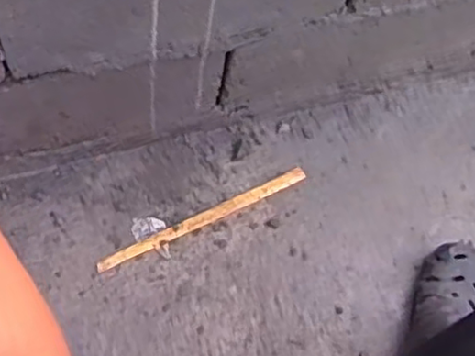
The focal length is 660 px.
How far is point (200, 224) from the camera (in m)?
0.948
